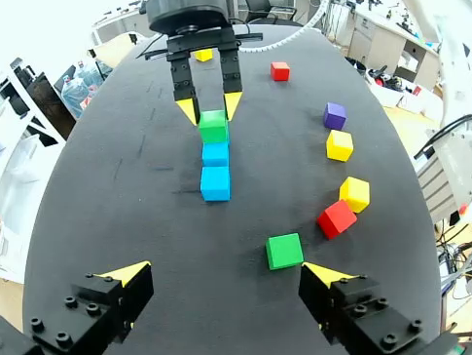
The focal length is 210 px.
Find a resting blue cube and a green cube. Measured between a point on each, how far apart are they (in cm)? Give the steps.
Resting blue cube: pixel (214, 177), depth ≈ 23.0 cm
Green cube: pixel (284, 249), depth ≈ 18.6 cm
Gap in the image plane ≈ 9.9 cm
Depth gap = 23.0 − 18.6 = 4.4 cm
Straight-line distance = √(gap in the image plane² + depth gap²) = √(9.9² + 4.4²) = 10.8 cm
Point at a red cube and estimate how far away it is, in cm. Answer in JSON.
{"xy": [338, 217], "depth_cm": 19.3}
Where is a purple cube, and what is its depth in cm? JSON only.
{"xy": [336, 112], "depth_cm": 26.5}
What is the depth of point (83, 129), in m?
0.35
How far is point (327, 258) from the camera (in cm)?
20.2
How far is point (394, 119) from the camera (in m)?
1.30
